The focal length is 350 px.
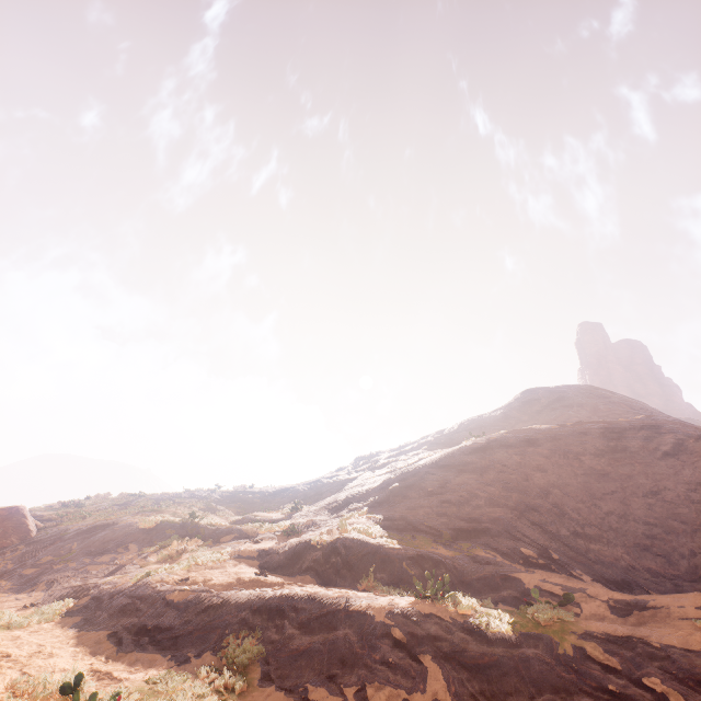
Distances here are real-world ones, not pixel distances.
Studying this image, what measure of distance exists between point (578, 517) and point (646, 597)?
522cm

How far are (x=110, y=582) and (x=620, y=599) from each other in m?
13.4

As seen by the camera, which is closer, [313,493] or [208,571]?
[208,571]

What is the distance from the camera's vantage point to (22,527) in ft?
57.3

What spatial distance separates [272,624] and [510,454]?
1277 cm

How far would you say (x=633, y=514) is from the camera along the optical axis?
12156mm

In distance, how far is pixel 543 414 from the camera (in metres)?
30.0

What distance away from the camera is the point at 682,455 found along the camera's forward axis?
44.7ft

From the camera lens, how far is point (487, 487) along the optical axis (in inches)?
543

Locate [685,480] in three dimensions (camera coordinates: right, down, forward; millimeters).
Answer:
(12157, 4716, 12734)

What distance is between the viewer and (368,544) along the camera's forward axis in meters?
9.98

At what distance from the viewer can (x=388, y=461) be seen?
2770 centimetres

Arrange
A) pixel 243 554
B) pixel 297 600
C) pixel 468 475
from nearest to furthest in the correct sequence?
pixel 297 600
pixel 243 554
pixel 468 475

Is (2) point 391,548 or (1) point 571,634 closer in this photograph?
(1) point 571,634

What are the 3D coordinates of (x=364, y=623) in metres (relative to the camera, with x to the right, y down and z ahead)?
(0.24, 4.88, 6.25)

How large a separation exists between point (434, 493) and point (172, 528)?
11.9m

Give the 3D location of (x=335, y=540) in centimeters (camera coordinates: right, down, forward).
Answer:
(-44, 562, 1037)

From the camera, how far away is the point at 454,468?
1586 cm

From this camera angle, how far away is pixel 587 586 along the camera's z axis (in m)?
8.01

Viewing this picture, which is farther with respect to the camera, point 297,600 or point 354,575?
point 354,575

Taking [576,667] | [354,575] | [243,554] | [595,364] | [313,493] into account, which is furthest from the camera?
[595,364]

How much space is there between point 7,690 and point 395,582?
7.25 meters

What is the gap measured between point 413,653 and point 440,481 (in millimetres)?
9908
